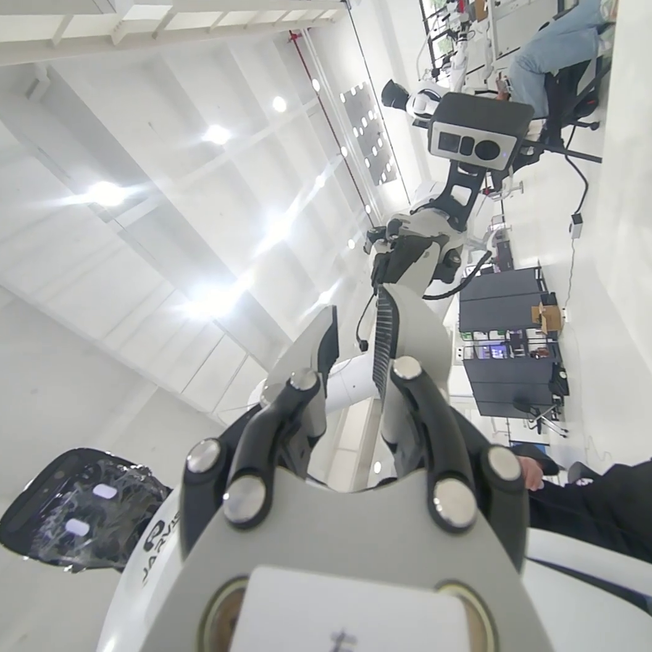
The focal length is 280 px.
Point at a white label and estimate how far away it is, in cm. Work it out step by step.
Location: (291, 610)
Endpoints: (242, 609), (463, 609)
Size in the image = 463 - 242 = 221 px
Actual size ≈ 3.7 cm
Depth = focal length · actual size / size in the image = 280 · 3.7 / 221 = 4.7 cm
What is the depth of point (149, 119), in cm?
393.0
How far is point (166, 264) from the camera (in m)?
4.21
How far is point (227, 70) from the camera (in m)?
4.73
